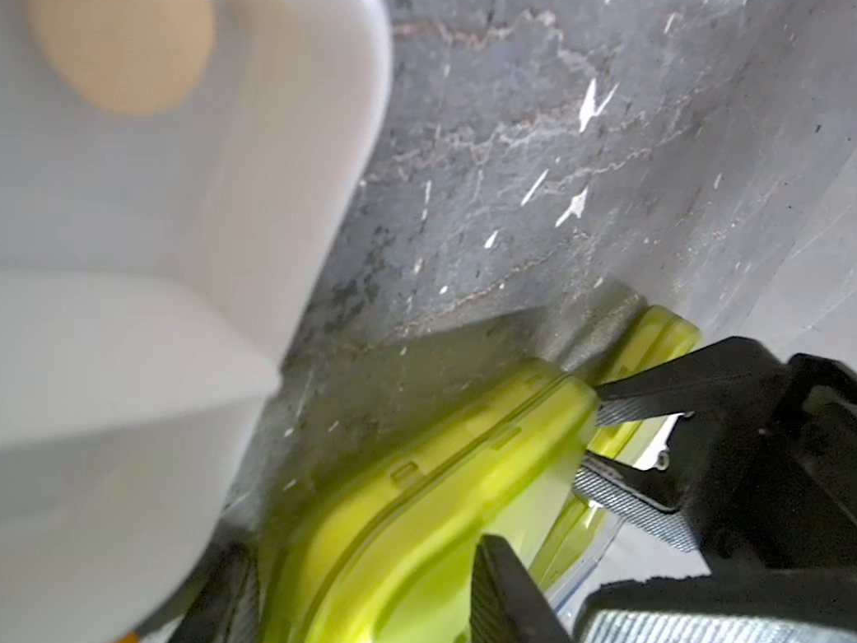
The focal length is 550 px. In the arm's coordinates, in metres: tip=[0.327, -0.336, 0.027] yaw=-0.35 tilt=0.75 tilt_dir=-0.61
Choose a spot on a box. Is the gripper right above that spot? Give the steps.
Box: pixel (369, 605)
Where the gripper would land: (362, 576)
Gap right in the picture ≈ -0.004 m
Gap up in the picture ≈ 0.008 m (as if seen from straight overhead; perspective puts the point's pixel below the landing spot)
Picture right, in the arm's axes = (cos(yaw), sin(yaw)) = (cos(-0.35), sin(-0.35)) = (0.939, -0.343)
Picture up, in the arm's axes = (-sin(yaw), cos(yaw)) = (0.343, 0.939)
Move = gap right × picture right + gap up × picture up = -0.004 × (0.939, -0.343) + 0.008 × (0.343, 0.939) = (-0.001, 0.009) m
Target = tip + move = (0.327, -0.336) + (-0.001, 0.009) = (0.326, -0.327) m
Distance to move = √((-0.001)² + 0.009²) = 0.009 m
Lined up (within 0.02 m)? 0.009 < 0.02, so yes
